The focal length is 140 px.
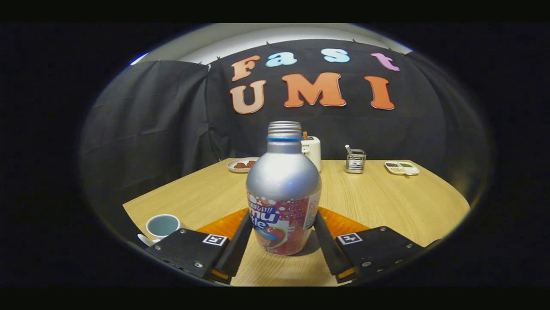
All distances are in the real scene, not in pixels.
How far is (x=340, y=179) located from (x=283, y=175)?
1.585ft

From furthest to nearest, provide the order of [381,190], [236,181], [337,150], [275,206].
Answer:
[337,150] > [236,181] > [381,190] > [275,206]

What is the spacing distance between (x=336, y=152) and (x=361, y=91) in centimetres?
51.7

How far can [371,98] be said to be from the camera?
658 mm

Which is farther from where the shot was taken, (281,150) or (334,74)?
(334,74)

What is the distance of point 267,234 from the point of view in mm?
114

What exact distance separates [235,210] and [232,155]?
2.839ft

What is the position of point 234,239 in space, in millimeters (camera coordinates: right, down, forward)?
(-33, 70, 82)

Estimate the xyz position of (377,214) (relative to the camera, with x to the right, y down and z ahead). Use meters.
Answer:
(0.262, 0.173, 0.265)

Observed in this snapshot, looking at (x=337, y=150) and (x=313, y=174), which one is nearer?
(x=313, y=174)

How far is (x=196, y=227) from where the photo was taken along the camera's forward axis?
9.92 inches

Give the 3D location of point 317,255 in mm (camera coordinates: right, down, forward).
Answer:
(71, 205, 184)

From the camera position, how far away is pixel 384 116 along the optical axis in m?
0.672

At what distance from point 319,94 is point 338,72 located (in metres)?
0.242

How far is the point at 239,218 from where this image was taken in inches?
4.84

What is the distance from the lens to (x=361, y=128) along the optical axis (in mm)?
757

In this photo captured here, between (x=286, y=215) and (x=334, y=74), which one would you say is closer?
(x=286, y=215)

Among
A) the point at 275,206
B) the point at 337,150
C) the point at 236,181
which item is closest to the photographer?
the point at 275,206

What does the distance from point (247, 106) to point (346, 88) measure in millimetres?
731

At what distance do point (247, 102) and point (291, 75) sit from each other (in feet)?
1.344

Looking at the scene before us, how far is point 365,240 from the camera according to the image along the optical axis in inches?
2.43

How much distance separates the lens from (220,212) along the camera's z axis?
33.0cm

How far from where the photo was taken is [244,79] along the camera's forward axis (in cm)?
91.3
